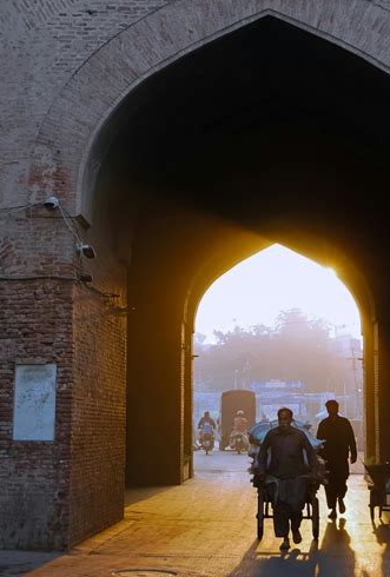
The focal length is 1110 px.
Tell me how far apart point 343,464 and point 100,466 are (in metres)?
3.87

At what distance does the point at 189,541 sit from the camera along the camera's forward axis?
13.2 metres

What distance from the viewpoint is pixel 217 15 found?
13243 mm

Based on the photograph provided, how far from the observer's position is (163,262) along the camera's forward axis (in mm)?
22001

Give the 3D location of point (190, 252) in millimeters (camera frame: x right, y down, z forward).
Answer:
(-94, -715, 22167)

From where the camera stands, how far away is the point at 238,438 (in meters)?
42.4

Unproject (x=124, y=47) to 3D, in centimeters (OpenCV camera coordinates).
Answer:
(-84, -286, 1313)

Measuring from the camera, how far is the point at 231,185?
20184mm

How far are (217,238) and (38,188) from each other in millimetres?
9829

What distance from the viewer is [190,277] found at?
75.2ft

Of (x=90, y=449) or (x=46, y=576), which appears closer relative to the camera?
(x=46, y=576)

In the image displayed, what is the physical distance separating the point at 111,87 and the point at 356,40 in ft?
9.64

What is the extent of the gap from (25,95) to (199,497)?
9.23m

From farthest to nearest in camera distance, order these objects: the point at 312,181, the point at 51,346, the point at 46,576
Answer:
the point at 312,181
the point at 51,346
the point at 46,576

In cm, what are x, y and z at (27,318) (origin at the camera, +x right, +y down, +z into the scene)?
(-187, 34, 1241)

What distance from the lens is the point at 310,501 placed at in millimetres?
12887

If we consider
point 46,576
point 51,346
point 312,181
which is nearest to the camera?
point 46,576

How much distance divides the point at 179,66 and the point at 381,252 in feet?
31.4

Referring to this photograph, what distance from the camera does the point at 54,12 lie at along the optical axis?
13131 mm

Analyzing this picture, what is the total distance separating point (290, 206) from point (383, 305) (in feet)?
11.5

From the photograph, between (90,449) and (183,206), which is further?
(183,206)

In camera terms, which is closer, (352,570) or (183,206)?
(352,570)

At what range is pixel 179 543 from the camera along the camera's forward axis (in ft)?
42.6
